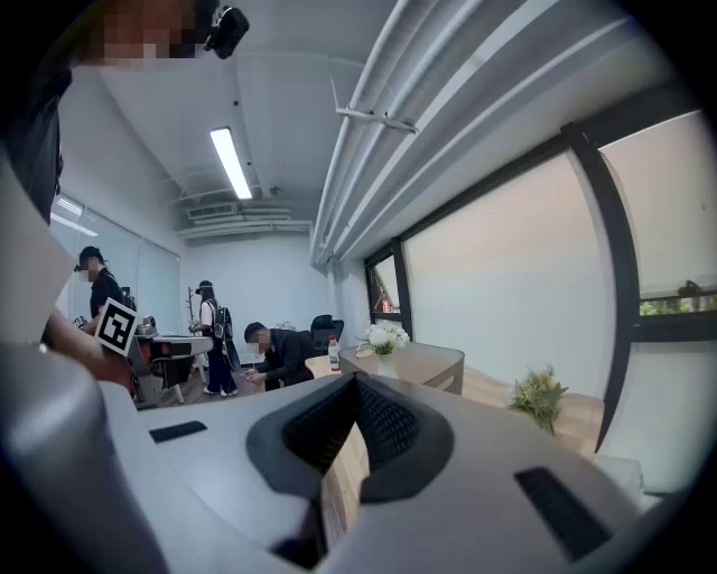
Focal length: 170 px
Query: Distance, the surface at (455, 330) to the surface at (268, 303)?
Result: 303.5 centimeters
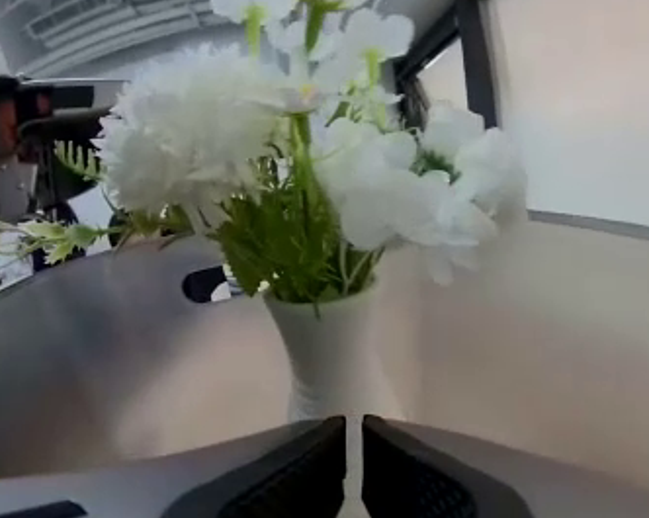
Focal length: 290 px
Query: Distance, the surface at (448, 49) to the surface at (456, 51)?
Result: 6.5 centimeters
